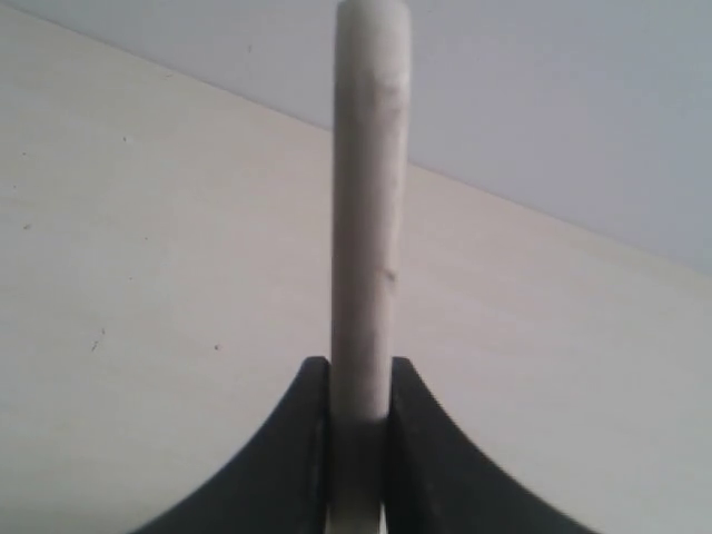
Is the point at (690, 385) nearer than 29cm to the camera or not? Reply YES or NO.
NO.
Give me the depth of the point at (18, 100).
Approximately 37.1cm.
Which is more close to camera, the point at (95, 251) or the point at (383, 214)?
The point at (383, 214).
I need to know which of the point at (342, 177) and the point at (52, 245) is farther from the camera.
The point at (52, 245).
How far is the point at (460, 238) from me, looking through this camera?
Approximately 44.4cm.
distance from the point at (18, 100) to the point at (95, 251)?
Approximately 14.9cm.
